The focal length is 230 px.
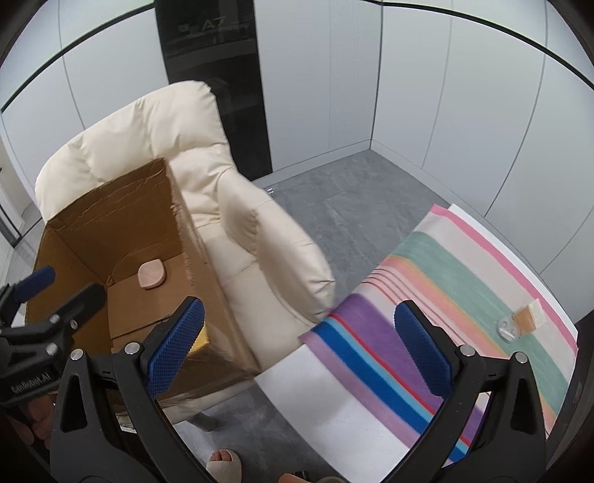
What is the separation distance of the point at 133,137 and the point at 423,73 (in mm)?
1251

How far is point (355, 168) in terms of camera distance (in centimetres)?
131.4

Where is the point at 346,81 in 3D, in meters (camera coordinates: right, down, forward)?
(0.264, -0.813, 1.006)

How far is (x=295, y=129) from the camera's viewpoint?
107.0cm

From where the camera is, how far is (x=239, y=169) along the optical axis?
3.472 feet

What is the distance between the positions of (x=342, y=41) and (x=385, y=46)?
0.299 meters

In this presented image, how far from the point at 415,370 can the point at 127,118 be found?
70.9 cm

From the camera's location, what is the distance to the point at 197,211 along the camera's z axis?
0.492 meters

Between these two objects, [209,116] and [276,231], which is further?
[209,116]

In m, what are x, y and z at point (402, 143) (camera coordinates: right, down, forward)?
(0.635, -0.546, 1.197)

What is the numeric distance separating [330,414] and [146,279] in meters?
0.394

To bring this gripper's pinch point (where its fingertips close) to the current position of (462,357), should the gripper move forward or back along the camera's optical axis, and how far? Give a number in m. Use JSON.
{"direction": "back", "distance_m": 0.073}

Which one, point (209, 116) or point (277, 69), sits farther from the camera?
point (277, 69)

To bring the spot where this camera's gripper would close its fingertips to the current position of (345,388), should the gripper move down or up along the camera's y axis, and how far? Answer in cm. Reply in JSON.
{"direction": "down", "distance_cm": 16.0}

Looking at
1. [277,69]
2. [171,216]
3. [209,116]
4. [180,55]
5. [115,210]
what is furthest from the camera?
[277,69]

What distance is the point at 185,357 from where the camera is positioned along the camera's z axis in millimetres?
80

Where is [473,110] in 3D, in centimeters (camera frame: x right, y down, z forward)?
(80.8, -57.0, 70.0)

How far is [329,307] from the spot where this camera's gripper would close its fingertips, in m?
0.204

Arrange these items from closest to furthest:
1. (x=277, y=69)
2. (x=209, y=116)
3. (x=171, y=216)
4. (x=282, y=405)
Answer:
(x=282, y=405)
(x=171, y=216)
(x=209, y=116)
(x=277, y=69)

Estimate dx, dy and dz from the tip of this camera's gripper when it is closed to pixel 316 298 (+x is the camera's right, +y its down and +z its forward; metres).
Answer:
(0.024, 0.051, 0.175)

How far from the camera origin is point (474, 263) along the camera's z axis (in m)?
0.341

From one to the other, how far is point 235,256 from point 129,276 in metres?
0.249

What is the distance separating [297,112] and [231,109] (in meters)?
0.337

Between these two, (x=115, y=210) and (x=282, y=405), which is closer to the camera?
(x=282, y=405)

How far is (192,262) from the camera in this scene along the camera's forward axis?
18.9cm

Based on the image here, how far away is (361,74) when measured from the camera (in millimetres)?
1008

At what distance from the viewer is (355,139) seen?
1.342 m
